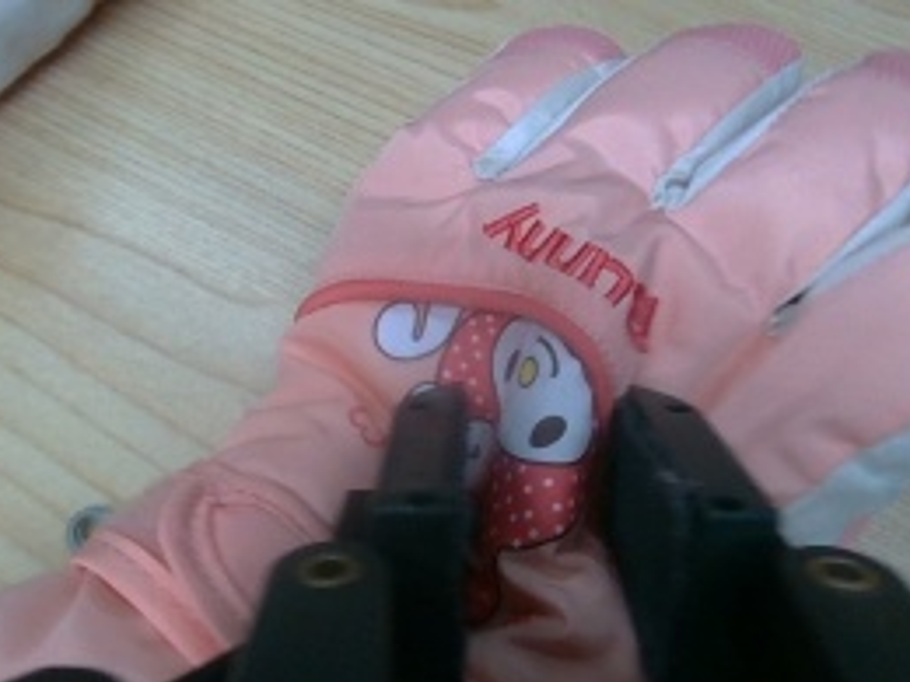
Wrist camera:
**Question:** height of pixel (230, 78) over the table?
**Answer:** around 0.000 m

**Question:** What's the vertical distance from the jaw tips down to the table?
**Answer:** around 0.023 m

